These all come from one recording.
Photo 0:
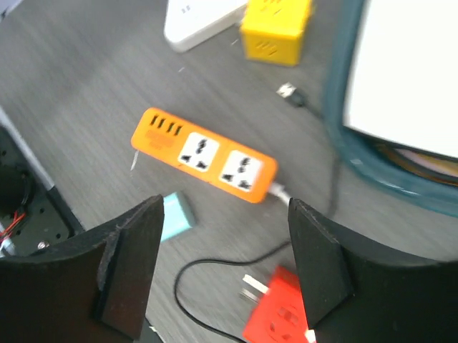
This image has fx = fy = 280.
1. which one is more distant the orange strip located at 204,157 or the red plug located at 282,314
orange strip
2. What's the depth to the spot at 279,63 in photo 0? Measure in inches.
12.5
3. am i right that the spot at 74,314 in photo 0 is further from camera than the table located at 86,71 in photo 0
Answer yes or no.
No.
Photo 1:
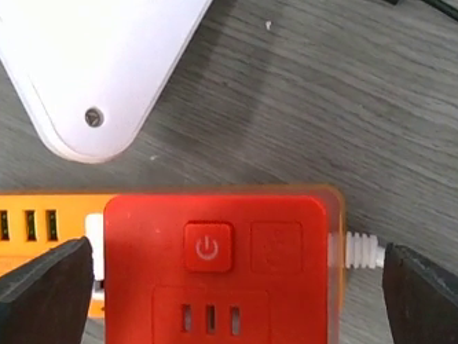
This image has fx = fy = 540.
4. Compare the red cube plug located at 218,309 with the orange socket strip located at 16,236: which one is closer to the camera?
red cube plug
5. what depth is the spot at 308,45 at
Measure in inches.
8.5
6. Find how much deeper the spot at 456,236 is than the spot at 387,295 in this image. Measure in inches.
2.3
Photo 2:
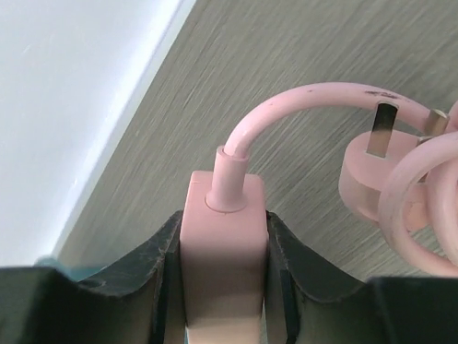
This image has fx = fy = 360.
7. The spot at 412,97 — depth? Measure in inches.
8.5
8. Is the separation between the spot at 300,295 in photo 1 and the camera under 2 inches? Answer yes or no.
No.
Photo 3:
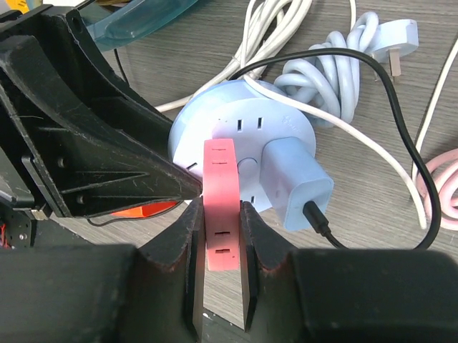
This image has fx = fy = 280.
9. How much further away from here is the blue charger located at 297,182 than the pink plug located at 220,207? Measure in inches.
0.9
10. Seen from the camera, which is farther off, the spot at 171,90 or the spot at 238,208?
spot at 171,90
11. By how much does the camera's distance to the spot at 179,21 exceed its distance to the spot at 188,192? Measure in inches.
4.5
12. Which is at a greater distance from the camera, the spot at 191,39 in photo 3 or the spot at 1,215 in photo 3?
spot at 1,215 in photo 3
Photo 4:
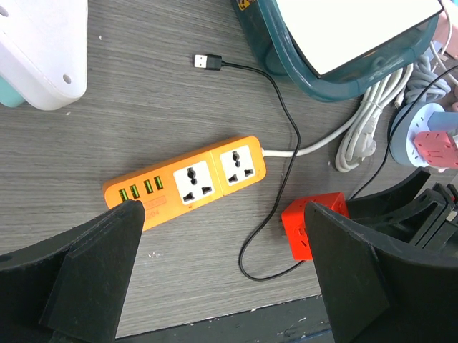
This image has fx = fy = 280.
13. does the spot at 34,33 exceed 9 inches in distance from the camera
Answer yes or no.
No.
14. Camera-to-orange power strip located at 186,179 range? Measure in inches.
10.3
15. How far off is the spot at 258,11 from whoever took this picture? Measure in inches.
10.2
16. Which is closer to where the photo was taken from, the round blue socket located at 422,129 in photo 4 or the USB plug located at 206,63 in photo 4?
USB plug
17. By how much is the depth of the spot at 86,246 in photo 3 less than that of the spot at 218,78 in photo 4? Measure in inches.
10.5
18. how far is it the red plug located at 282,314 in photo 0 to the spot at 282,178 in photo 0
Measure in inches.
5.2
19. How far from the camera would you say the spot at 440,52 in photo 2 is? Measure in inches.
8.1
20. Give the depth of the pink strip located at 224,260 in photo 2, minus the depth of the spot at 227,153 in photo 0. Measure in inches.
-6.8
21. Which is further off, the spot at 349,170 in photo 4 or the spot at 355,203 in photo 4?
spot at 349,170 in photo 4
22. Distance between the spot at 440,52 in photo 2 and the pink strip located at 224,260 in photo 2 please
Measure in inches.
7.2
